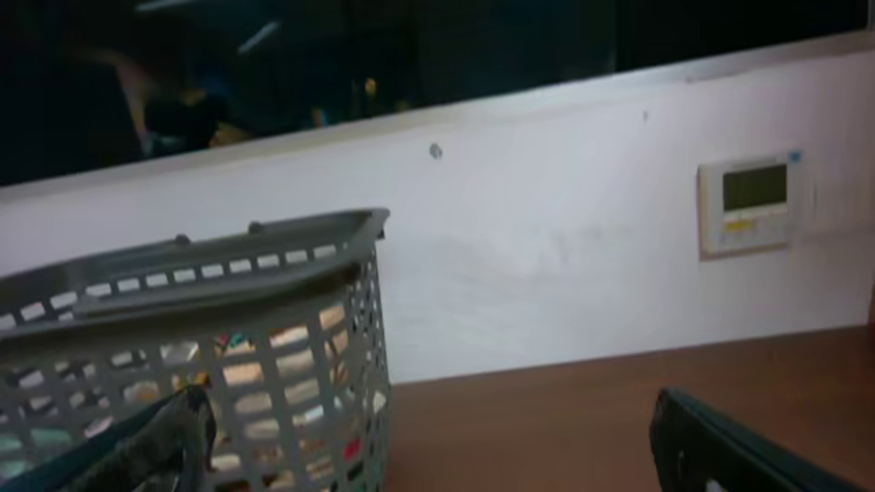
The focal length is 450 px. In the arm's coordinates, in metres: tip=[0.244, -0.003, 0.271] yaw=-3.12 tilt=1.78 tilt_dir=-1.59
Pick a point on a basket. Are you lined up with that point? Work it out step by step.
Basket: pixel (205, 354)
Going straight down, the gripper lands: below the picture
Gap right in the picture ~ -0.158 m
Gap up in the picture ~ 0.178 m
Picture right, in the arm's axes = (cos(yaw), sin(yaw)) = (cos(-3.12), sin(-3.12)) = (-1.000, -0.022)
Picture up, in the arm's axes = (-sin(yaw), cos(yaw)) = (0.022, -1.000)
Move = gap right * picture right + gap up * picture up = -0.158 * (-1.000, -0.022) + 0.178 * (0.022, -1.000) = (0.162, -0.175) m
Target = tip + move = (0.244, -0.003) + (0.162, -0.175) = (0.406, -0.178) m
Length of the move = sqrt(0.162**2 + (-0.175)**2) = 0.238 m
Lined up (within 0.02 m)? 0.238 >= 0.02, so no
